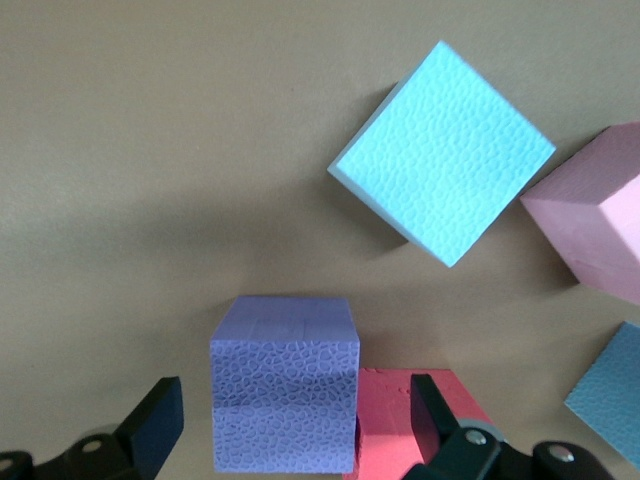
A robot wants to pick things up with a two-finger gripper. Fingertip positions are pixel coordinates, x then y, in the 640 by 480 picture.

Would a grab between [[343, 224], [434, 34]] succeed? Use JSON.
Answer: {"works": true}

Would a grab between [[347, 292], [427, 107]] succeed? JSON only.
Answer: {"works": false, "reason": "finger_hits_object"}

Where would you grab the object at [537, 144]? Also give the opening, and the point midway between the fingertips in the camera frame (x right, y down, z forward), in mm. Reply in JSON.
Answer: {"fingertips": [[375, 59], [500, 218]], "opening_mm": 89, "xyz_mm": [52, -44, 169]}

